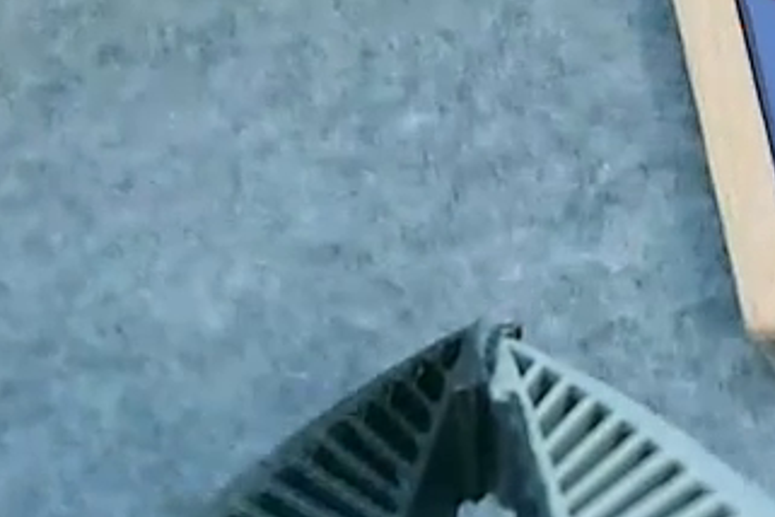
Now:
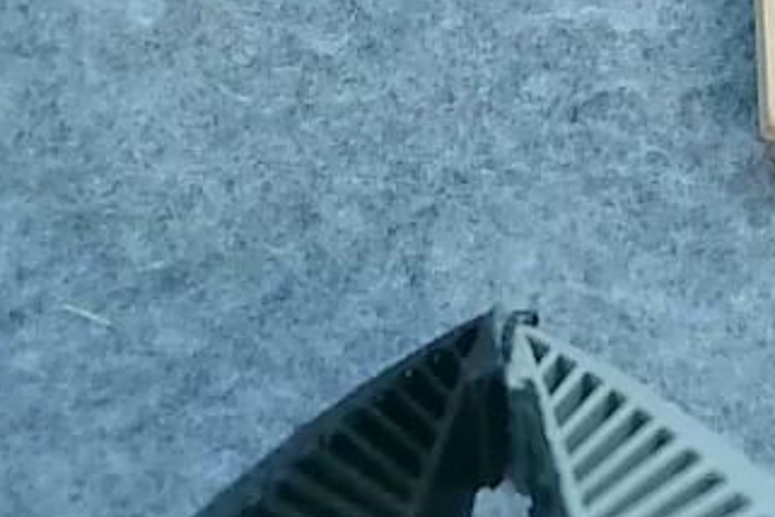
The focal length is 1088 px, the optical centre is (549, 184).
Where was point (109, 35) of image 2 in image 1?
[189, 341]
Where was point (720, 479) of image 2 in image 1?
on the gripper
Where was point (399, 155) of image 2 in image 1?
hidden
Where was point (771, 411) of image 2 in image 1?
out of view
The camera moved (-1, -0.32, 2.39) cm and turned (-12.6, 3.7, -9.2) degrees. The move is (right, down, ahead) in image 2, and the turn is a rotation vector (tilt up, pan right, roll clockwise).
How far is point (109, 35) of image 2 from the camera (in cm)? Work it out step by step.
Match in image 1: (189, 341)
Lens distortion: small
With the camera's turn undone = (189, 341) rotated by (12.6, -3.7, 9.2) degrees = (108, 36)
Parallax in x = 108 - 109 = -1 px, too small to triangulate
Depth ≈ 15.4 cm
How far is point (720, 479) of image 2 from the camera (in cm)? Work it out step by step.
Match in image 1: it moves with the camera, so can't triangulate
Depth ≈ 9.7 cm
